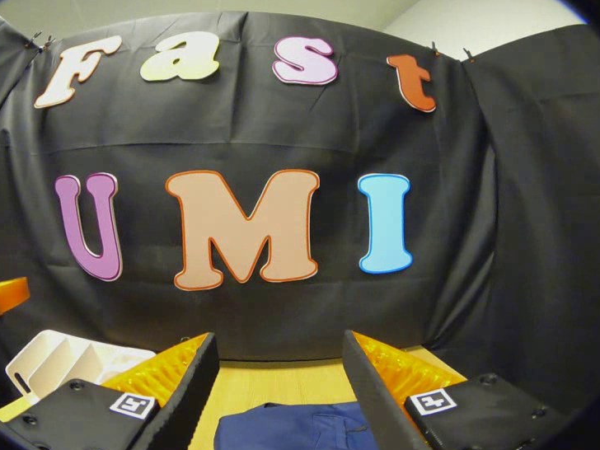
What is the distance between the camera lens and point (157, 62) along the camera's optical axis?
1.687 feet

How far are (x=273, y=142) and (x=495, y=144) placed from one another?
30.50 inches

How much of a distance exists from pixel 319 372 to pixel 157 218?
0.60m

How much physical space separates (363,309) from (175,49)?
3.162ft

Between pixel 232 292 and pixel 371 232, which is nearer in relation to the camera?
pixel 232 292

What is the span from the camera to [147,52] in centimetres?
50.7

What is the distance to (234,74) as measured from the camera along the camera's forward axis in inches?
22.20

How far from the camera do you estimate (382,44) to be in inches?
26.67

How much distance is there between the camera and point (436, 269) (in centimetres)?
68.8

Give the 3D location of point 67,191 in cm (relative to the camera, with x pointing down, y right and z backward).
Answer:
(-9.6, -57.4, -46.2)

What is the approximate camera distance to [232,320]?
22.74 inches

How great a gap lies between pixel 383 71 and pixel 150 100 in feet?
2.25

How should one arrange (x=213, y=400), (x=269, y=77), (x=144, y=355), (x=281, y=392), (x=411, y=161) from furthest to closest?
(x=411, y=161)
(x=269, y=77)
(x=281, y=392)
(x=213, y=400)
(x=144, y=355)

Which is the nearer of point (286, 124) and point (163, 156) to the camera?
point (163, 156)

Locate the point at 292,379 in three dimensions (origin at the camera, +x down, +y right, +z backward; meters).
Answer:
(0.449, -0.010, -0.570)

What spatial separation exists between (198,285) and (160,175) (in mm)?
292

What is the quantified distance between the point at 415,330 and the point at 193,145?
825 millimetres

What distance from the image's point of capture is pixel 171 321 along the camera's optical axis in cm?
54.7

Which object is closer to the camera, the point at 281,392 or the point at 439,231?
the point at 281,392

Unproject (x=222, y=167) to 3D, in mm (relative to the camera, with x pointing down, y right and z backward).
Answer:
(-144, -170, -552)

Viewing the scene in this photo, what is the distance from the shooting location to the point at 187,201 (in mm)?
526

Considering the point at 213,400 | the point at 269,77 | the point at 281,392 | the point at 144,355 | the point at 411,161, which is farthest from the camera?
the point at 411,161

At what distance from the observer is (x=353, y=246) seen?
636 millimetres
